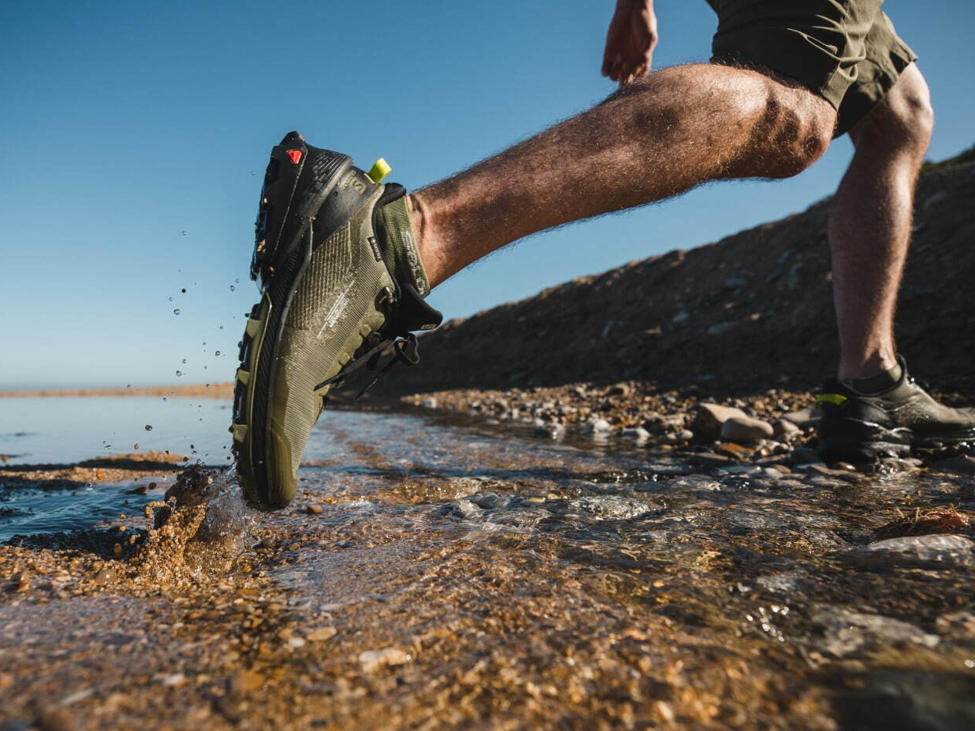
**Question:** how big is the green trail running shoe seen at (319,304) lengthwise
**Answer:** 305 mm

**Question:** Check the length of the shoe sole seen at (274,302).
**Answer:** 305 mm

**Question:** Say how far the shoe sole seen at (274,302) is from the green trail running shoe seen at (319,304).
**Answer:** 38 mm

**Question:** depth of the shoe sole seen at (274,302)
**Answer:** 561 mm

